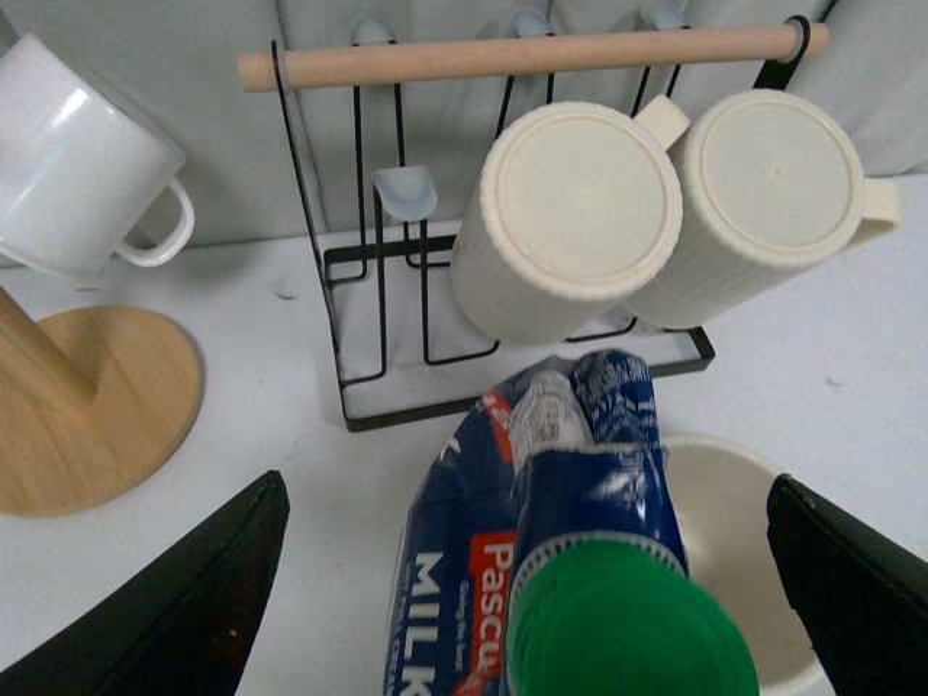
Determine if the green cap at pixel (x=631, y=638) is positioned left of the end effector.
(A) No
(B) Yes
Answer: A
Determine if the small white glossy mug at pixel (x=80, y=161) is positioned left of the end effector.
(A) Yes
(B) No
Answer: A
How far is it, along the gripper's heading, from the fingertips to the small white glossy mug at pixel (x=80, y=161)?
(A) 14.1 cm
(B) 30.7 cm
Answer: A
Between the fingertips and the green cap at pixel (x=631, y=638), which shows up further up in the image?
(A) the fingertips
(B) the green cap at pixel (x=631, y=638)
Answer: A
